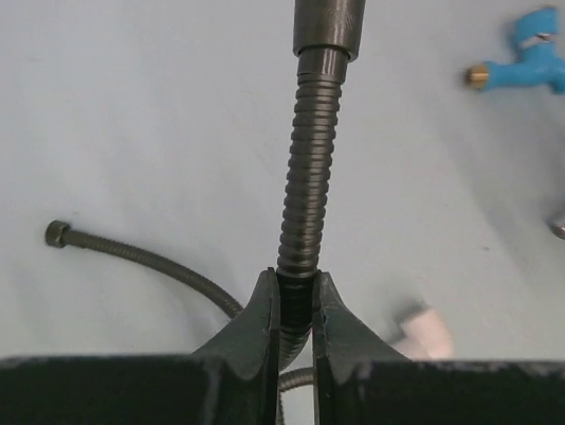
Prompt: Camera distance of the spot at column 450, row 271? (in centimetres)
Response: I'd estimate 37.1 cm.

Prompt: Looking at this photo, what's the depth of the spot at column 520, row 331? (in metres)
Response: Roughly 0.358 m.

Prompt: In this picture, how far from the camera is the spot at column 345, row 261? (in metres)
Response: About 0.378 m.

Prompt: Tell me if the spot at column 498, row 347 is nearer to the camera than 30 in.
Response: yes

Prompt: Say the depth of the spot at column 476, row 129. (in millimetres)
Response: Estimated at 395 mm.

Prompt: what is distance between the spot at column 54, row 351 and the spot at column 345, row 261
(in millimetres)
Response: Around 275 mm.

